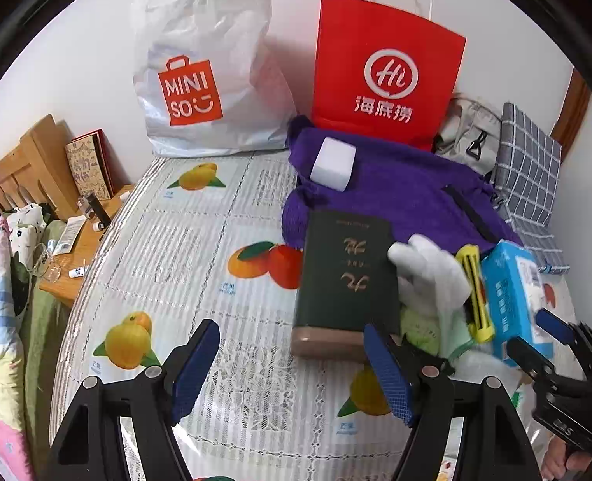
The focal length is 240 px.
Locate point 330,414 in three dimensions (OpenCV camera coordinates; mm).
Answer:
(30, 144, 160)

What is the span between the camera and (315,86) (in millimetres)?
320

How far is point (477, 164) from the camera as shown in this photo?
350 mm

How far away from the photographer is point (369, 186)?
0.331m

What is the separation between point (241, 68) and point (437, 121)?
320 millimetres

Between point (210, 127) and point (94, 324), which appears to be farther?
point (210, 127)

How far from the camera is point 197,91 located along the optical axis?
241mm

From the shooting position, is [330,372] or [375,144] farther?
[375,144]

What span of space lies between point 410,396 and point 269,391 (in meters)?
0.147

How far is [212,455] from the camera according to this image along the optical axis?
12.8cm

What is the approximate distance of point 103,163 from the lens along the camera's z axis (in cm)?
48.7

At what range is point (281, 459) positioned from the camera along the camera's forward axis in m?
0.133

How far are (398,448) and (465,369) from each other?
0.094 meters

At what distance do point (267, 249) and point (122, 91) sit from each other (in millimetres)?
545

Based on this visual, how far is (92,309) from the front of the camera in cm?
19.1

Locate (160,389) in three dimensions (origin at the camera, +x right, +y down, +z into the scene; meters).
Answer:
(-0.046, 0.049, 0.060)
